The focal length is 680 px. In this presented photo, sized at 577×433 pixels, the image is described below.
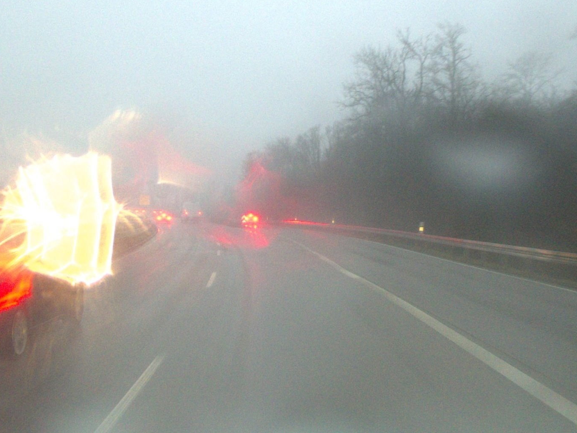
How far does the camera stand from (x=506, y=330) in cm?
926

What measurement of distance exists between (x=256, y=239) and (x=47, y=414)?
6847 cm

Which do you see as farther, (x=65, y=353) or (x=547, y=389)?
(x=65, y=353)

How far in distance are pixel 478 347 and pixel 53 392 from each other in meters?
4.86

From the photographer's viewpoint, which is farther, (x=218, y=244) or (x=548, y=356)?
(x=218, y=244)

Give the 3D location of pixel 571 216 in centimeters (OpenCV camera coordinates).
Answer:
(1077, -1, 2597)

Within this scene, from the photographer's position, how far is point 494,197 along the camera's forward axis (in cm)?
3387

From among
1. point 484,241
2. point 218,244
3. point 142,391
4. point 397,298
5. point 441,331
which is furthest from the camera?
point 218,244

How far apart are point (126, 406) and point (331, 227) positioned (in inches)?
2200

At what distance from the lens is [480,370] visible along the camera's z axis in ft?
23.3

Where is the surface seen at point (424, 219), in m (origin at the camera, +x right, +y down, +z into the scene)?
(6.72, 0.14, 33.79)

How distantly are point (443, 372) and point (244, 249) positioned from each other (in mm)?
67311

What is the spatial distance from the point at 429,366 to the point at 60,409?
3.68m

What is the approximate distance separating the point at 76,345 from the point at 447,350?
447cm

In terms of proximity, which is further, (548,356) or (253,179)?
(253,179)

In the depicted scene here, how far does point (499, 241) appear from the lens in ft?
111

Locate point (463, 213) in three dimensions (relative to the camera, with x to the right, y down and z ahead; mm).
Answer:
(9701, -180, 37867)

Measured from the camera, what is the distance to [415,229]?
111 feet

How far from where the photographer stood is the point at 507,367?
720 centimetres

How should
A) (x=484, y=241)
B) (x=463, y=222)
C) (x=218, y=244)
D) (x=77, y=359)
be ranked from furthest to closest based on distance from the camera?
(x=218, y=244)
(x=463, y=222)
(x=484, y=241)
(x=77, y=359)

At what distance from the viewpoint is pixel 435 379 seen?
6658 mm

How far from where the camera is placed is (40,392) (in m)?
6.04

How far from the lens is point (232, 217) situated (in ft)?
242
